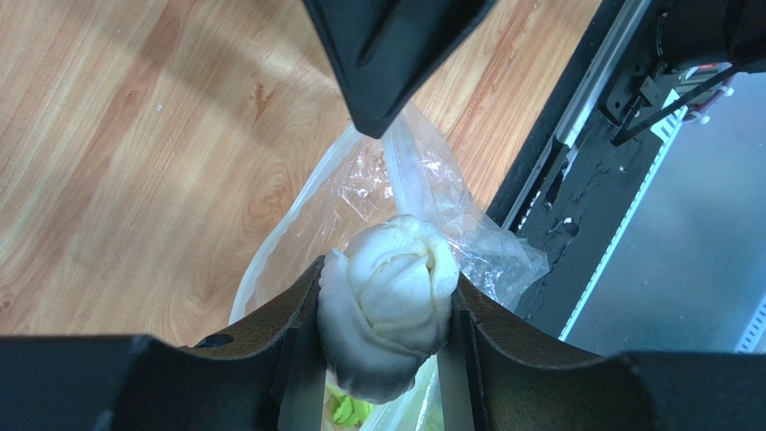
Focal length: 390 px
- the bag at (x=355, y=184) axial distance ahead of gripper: 0.124 m.
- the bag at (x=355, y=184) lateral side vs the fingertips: Left.
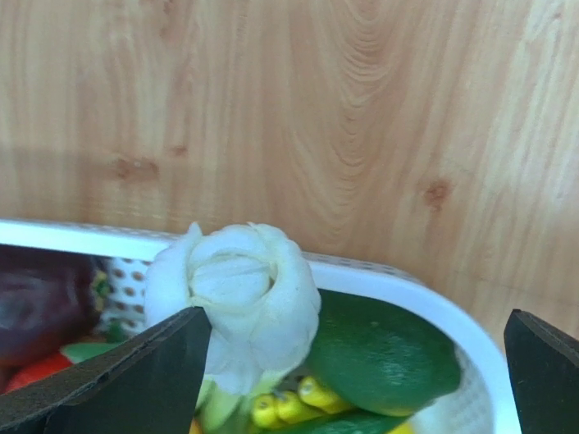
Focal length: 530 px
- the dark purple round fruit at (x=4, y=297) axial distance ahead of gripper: 0.066 m.
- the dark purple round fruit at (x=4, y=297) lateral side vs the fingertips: Left.
